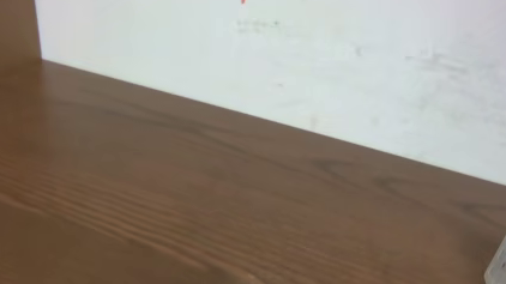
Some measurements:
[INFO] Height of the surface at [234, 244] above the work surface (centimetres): 0.0
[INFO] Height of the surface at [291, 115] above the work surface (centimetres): 1.8
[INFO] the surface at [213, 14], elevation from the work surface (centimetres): 13.8
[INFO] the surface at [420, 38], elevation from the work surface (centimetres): 16.8
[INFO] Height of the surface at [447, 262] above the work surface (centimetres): 0.0
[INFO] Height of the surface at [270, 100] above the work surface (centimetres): 3.3
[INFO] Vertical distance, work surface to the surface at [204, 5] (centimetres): 14.7
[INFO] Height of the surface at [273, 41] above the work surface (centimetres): 12.1
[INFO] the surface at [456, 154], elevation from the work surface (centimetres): 2.6
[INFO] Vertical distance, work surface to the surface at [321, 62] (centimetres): 10.8
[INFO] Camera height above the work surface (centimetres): 24.6
